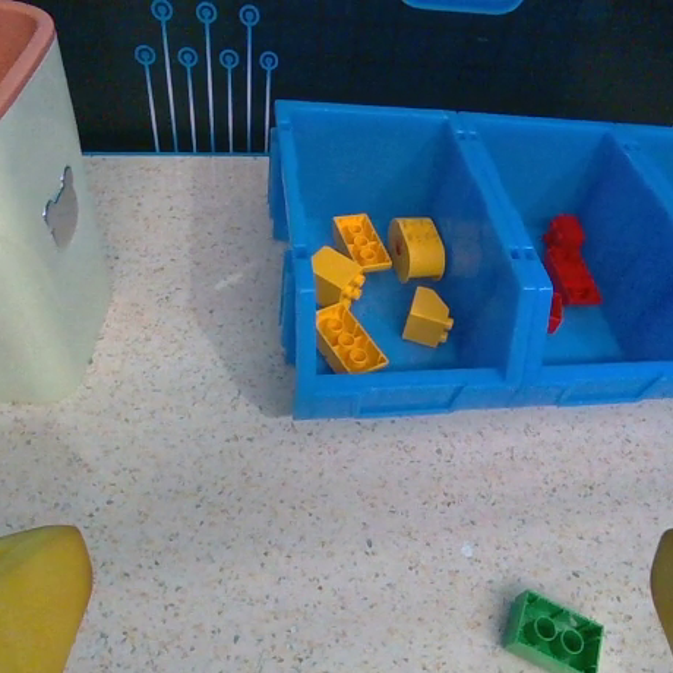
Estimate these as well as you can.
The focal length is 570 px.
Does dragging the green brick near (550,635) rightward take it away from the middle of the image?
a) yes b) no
a
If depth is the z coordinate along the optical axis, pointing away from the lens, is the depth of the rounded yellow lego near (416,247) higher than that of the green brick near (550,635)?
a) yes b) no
a
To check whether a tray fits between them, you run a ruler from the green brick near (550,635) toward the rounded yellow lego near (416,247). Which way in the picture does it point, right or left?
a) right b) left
b
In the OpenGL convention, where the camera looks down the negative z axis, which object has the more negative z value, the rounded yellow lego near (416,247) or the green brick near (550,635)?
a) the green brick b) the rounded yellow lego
b
